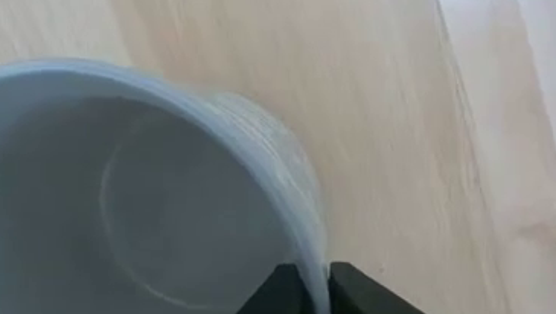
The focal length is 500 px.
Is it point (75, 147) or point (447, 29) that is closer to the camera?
point (75, 147)

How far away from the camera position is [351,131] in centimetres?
32.8

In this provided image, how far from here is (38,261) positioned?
0.150 metres

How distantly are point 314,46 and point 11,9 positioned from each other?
0.185 meters

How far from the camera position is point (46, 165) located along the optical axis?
145mm

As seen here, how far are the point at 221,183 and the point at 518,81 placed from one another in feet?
0.769

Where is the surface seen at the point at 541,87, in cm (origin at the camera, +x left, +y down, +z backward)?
(-16.4, -4.3, -31.7)

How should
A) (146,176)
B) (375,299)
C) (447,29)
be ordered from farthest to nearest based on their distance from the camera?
(447,29)
(146,176)
(375,299)

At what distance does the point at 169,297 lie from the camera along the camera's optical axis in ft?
0.571

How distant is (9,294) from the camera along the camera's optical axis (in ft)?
0.460

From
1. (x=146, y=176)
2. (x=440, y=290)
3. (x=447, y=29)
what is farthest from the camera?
(x=440, y=290)

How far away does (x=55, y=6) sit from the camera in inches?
7.03

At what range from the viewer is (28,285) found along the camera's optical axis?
14.5 centimetres

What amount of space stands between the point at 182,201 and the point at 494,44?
0.774 ft

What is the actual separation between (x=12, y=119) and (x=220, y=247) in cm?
7.8

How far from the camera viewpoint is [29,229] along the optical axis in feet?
0.483

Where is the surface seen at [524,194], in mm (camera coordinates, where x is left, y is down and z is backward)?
(-162, 25, -329)

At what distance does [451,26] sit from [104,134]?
0.238m

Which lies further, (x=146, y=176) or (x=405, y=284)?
(x=405, y=284)

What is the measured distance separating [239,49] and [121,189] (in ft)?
0.216

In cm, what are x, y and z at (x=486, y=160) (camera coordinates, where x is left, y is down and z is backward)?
(-13.6, 0.3, -32.7)

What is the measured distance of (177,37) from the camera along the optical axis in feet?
0.586
